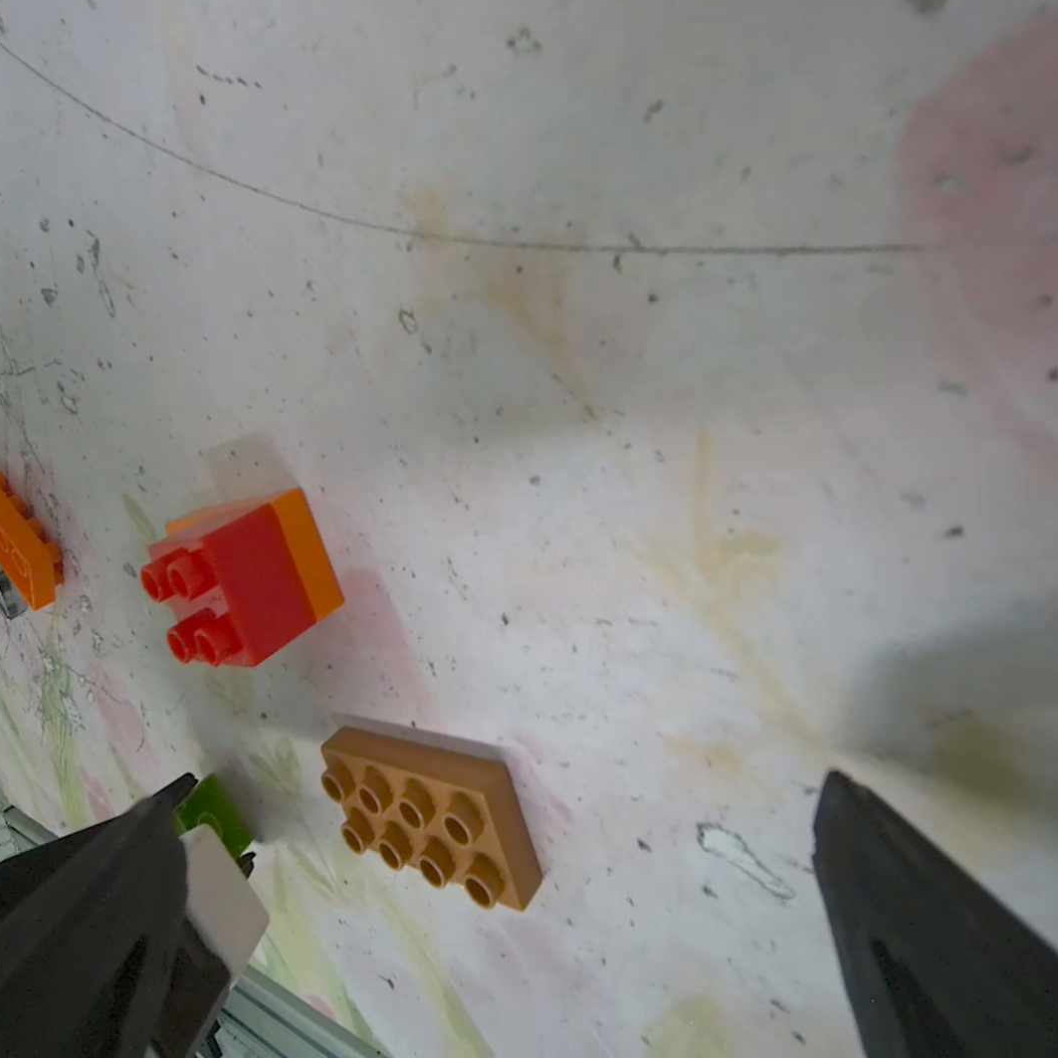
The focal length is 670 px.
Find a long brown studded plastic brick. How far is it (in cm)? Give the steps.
Pixel: (427, 802)
Edges: (418, 870), (446, 749)
Size in the image = sqrt((446 - 418)**2 + (870 - 749)**2) = 124 px
Real size ~ 3.0 cm
Distance = focal length * real size / size in the image = 670 * 3.0 / 124 = 16.2 cm
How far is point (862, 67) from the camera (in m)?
0.078
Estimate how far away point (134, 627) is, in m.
0.279
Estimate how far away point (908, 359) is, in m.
0.085
